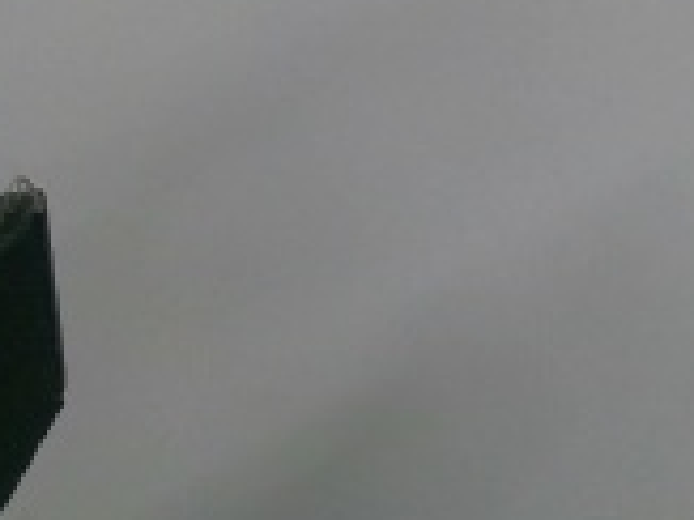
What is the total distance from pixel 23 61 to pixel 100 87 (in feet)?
0.062

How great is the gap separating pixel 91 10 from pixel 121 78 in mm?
21

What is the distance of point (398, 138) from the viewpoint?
0.168 meters

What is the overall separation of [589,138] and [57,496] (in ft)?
0.350

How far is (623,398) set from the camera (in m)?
0.142

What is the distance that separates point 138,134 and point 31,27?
0.039 m

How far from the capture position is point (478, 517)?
0.137m

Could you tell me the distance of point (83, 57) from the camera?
185mm

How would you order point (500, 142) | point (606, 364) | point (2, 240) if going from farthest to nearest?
point (500, 142) → point (606, 364) → point (2, 240)

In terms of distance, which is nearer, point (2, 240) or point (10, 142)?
point (2, 240)

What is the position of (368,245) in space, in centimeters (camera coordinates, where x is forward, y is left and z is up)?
(15.9, -0.4, 0.3)

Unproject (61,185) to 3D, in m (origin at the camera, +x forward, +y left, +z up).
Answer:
(0.171, 0.053, 0.014)

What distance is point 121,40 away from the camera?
0.186 metres

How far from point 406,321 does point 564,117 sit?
0.161 ft

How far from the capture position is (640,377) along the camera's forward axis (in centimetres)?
14.3

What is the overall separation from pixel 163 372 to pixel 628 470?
0.241 ft

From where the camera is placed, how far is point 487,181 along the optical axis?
16.2 cm

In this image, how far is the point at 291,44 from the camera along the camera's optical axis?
18.1 centimetres

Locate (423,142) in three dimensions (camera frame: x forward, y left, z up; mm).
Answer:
(167, -14, 22)

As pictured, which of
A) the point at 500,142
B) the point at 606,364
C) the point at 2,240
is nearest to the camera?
the point at 2,240

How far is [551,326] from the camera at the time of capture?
14.9 cm

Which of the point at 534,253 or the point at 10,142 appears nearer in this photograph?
the point at 534,253
